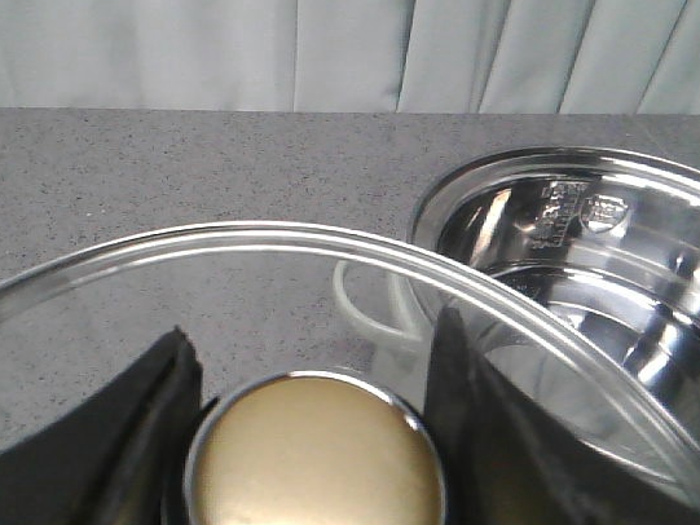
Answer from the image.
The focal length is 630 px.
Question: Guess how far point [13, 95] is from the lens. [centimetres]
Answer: Approximately 64.5 centimetres

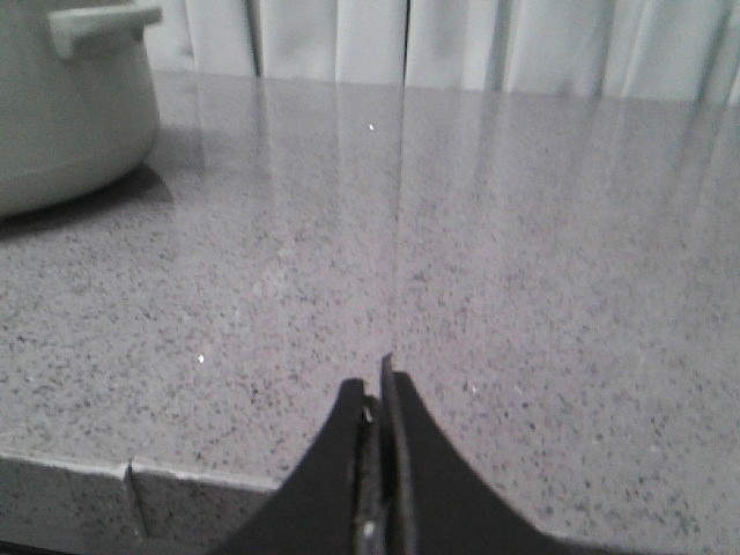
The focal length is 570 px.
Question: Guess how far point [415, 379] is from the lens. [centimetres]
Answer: Approximately 23.6 centimetres

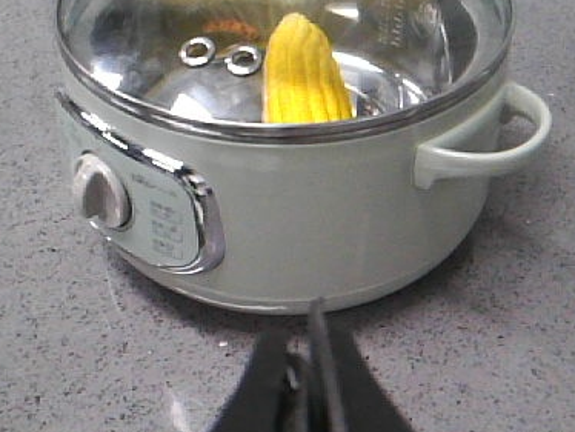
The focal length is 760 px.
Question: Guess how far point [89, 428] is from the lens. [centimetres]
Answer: Approximately 37.4 centimetres

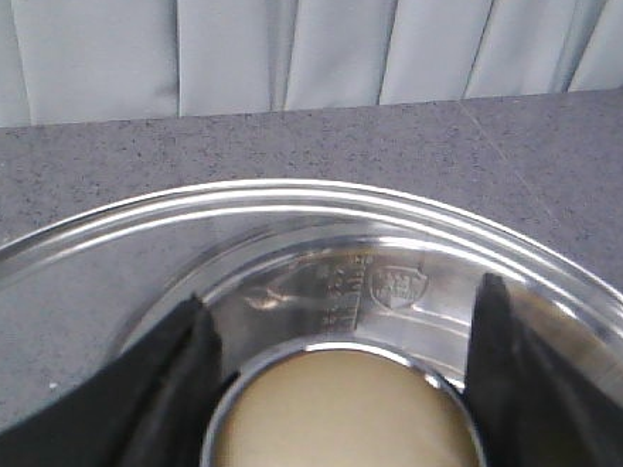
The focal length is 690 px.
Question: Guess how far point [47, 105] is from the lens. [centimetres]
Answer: Approximately 58.0 centimetres

